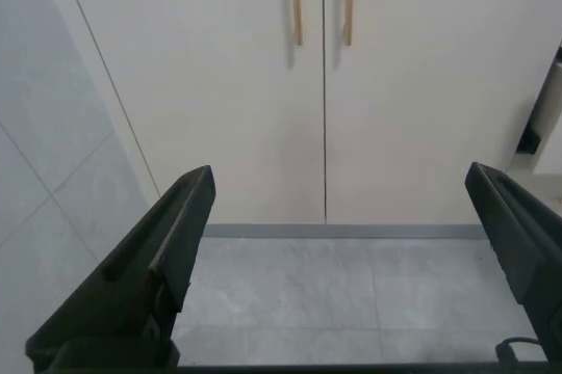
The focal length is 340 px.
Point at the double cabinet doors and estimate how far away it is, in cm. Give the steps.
Location: (235, 114)
Endpoints: (127, 112), (528, 112)
Apparent size = 528 − 127 = 401 px
Physical size ≈ 82.0 cm
Depth = focal length × physical size / apparent size = 340 × 82.0 / 401 = 69.5 cm
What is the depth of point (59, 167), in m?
0.58
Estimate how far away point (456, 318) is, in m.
0.83
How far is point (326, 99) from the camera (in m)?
0.68
